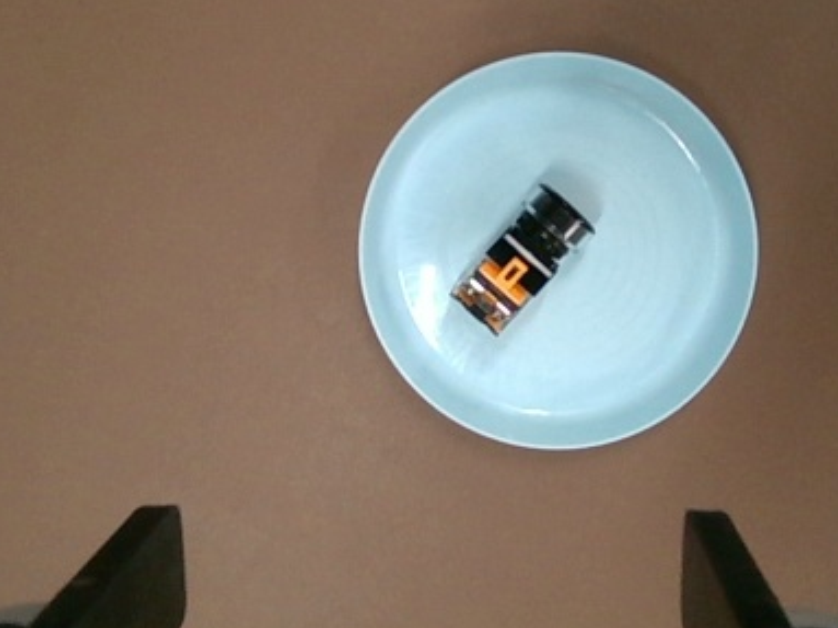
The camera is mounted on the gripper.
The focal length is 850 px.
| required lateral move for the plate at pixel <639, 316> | right |
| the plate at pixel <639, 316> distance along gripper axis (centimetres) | 24.3 |
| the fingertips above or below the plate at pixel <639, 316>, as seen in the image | below |
